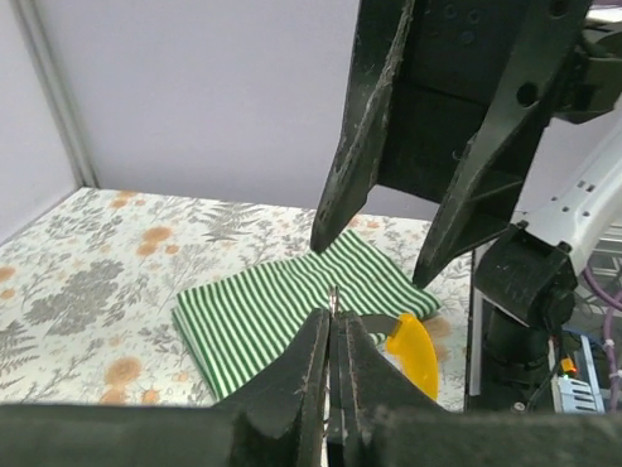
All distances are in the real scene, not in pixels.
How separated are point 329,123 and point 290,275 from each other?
0.274m

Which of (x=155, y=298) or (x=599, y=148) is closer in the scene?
(x=599, y=148)

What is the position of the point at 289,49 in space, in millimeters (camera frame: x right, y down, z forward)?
(-31, -271, 743)

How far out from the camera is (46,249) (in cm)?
76.7

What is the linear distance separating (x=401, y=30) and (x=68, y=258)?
68.6 cm

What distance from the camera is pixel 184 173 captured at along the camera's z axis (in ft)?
3.012

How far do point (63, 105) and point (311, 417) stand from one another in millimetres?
967

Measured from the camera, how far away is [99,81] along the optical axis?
2.833ft

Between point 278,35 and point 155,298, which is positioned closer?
point 155,298

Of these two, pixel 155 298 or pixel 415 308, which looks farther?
pixel 155 298

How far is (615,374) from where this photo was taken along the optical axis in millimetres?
485

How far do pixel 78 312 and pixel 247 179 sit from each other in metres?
0.367

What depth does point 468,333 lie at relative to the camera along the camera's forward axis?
558mm

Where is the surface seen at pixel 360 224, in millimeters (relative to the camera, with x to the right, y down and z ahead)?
(78, -14, 771)

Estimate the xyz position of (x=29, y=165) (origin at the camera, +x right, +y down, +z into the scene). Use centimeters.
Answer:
(-47.5, -11.3, 85.9)

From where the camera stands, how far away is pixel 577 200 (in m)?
0.440

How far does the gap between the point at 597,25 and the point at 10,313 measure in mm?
699

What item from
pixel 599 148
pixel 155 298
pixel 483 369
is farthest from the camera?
pixel 155 298

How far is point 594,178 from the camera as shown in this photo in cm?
44.1

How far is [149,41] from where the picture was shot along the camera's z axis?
2.620 feet

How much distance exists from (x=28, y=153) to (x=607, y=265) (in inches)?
37.26

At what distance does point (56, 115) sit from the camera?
90.0cm

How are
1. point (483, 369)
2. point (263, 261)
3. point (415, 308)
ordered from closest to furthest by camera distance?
point (483, 369)
point (415, 308)
point (263, 261)
